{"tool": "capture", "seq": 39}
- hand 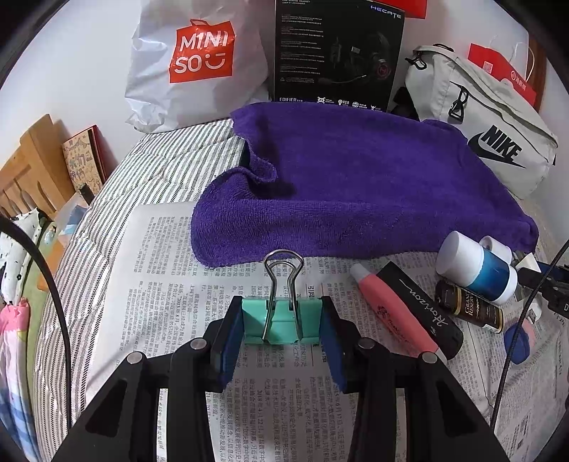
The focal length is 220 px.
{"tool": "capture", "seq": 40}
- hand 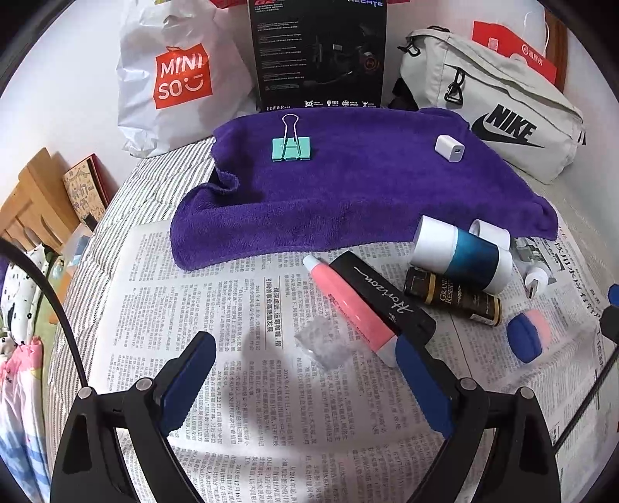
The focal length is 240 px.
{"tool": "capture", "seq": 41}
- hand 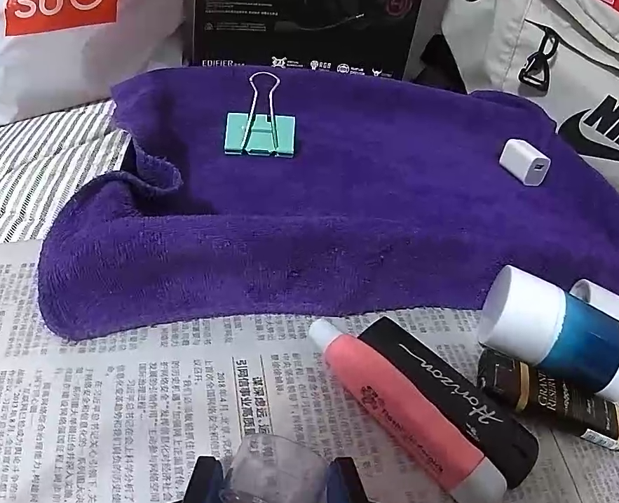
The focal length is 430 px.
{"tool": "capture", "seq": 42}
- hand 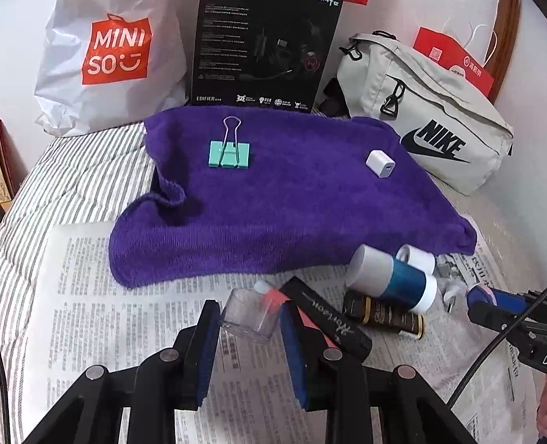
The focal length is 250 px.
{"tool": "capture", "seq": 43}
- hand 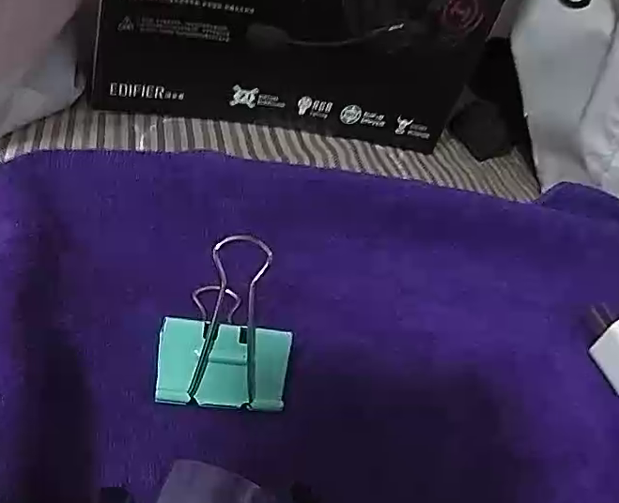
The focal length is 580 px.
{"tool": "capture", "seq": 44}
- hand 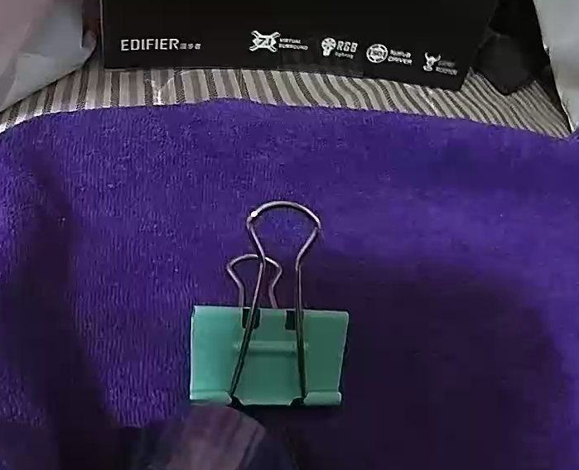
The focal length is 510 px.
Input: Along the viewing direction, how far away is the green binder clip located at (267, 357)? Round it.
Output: 5in
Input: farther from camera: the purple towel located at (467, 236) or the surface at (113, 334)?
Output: the purple towel located at (467, 236)
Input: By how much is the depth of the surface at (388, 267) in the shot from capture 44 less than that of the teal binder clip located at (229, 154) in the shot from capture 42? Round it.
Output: 3in
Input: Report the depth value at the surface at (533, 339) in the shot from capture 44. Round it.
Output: 7in
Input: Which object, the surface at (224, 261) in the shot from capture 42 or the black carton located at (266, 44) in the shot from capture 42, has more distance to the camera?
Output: the black carton located at (266, 44) in the shot from capture 42
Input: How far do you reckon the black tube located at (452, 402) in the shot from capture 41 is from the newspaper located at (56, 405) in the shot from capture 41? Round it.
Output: 5in
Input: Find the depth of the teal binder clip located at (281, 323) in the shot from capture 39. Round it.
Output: 4in
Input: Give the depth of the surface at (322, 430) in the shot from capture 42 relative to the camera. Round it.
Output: 4in
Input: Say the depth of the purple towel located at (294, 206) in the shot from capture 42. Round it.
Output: 9in
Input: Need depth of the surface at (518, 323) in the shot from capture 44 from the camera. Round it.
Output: 7in
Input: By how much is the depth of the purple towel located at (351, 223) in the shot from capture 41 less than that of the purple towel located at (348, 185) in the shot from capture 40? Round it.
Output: 2in
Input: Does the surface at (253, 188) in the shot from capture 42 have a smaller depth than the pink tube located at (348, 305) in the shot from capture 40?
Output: nope
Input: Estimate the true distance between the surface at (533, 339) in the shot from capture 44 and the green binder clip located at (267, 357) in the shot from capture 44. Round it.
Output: 4in
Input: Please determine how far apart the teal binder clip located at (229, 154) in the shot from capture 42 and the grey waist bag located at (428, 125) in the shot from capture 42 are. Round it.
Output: 13in
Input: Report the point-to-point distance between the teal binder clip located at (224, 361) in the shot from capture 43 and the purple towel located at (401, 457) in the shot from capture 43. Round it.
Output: 3in
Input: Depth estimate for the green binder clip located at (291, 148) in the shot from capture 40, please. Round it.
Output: 9in
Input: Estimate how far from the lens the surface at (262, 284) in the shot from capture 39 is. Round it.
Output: 5in
